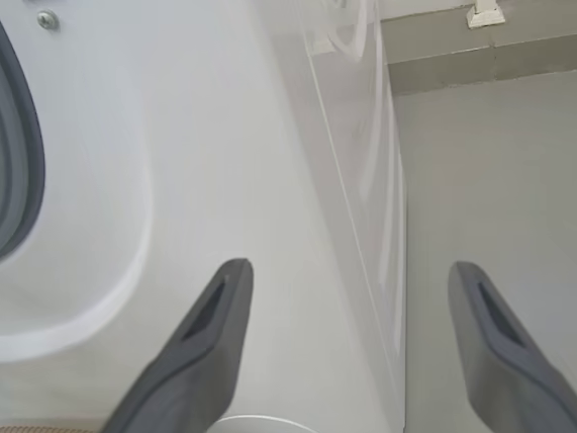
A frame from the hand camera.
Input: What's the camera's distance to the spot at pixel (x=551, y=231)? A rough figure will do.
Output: Its depth is about 0.60 m.
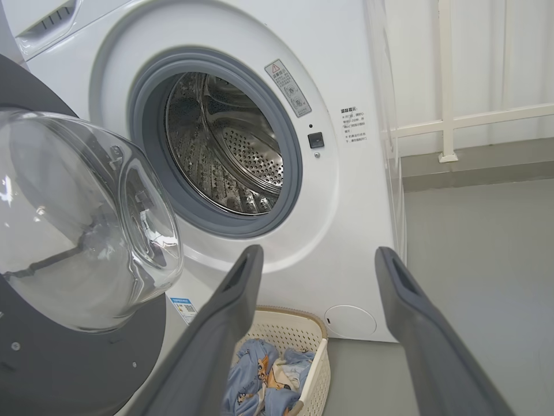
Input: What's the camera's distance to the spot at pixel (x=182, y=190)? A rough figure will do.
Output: Its depth is about 0.61 m.
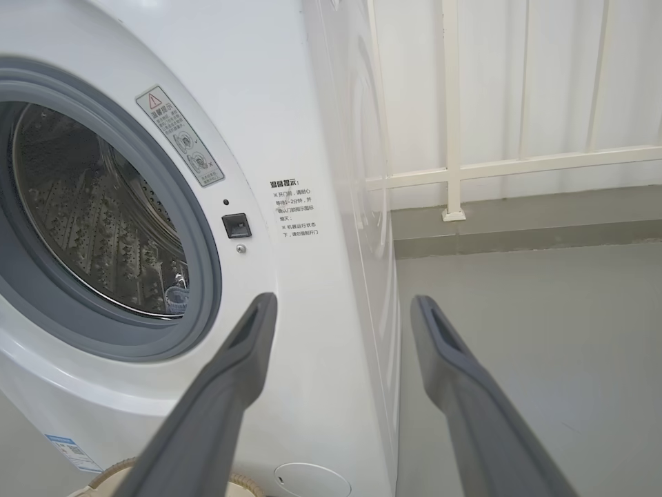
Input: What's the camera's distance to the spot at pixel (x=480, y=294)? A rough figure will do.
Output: Its depth is about 0.85 m.
